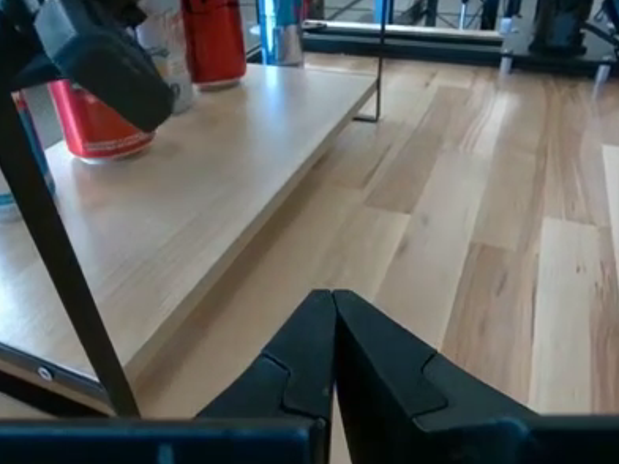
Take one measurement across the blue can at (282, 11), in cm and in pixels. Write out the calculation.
Actual size ≈ 4.9 cm
Edge pixels: (259, 11), (300, 11)
Size in pixels = 300 - 259 = 41 px
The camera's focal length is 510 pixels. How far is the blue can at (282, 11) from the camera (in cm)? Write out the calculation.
Depth = focal length * actual size / size in pixels = 510 * 4.9 / 41 = 61.0 cm
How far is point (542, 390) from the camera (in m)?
0.244
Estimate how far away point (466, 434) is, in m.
0.045
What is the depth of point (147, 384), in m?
0.258
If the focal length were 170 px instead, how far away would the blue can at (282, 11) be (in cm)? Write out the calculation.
Depth = focal length * actual size / size in pixels = 170 * 4.9 / 41 = 20.3 cm
